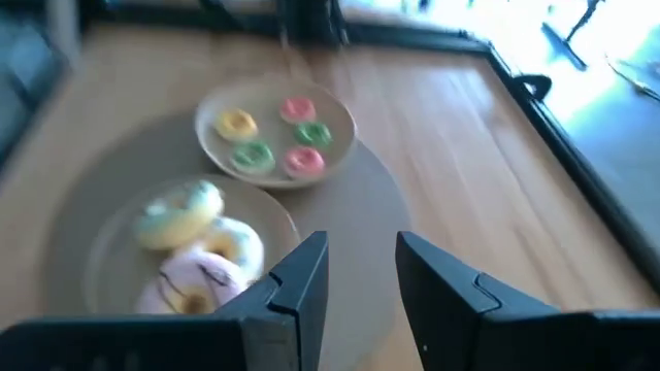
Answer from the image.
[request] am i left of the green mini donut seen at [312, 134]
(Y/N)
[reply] N
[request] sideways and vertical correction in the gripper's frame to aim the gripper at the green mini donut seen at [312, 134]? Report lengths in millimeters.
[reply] left by 40 mm and down by 31 mm
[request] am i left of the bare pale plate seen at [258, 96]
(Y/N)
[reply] N
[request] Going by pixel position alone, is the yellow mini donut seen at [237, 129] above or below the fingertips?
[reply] above
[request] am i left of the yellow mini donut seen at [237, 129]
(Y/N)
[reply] N
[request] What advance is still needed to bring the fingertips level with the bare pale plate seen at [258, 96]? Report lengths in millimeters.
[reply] 377 mm
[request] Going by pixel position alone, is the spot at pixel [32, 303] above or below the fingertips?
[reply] below
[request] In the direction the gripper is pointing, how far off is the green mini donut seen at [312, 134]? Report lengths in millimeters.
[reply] 328 mm
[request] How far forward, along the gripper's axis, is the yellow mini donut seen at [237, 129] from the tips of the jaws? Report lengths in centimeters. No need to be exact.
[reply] 31 cm
